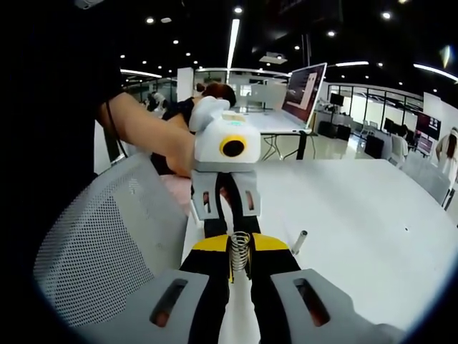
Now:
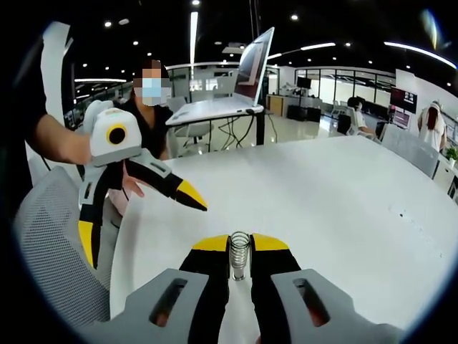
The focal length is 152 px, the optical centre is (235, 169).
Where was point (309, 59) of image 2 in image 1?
[343, 76]
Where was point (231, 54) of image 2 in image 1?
[268, 64]
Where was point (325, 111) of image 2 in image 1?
[354, 130]
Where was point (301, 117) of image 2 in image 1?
[331, 134]
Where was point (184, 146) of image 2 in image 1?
hidden
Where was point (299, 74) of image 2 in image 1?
[332, 89]
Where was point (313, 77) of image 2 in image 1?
[345, 93]
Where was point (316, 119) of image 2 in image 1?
[345, 137]
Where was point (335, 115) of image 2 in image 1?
[364, 135]
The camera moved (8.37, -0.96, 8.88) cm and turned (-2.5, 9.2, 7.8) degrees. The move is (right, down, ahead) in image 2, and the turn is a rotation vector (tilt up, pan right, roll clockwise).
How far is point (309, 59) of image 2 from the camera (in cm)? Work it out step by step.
Match in image 1: (343, 76)
Lens distortion: too large to triangulate
Estimated depth ≈ 433.6 cm
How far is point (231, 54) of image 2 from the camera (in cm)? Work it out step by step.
Match in image 1: (268, 64)
Lens distortion: too large to triangulate
Estimated depth ≈ 437.4 cm
